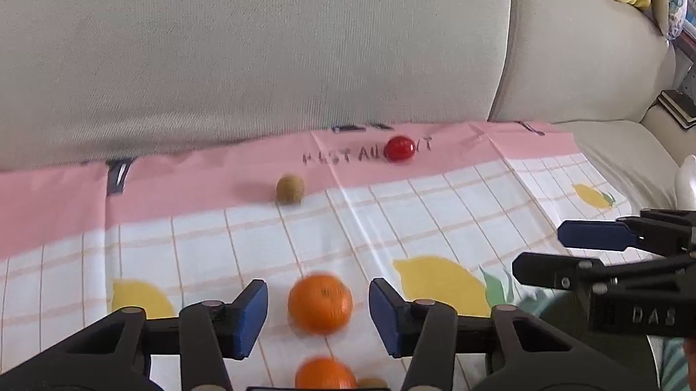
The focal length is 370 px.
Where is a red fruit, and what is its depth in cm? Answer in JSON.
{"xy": [399, 147], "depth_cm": 39.5}
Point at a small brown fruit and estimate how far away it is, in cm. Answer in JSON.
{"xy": [290, 192], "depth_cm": 33.1}
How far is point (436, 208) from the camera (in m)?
0.367
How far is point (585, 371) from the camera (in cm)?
5.6
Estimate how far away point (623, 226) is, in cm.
17.2
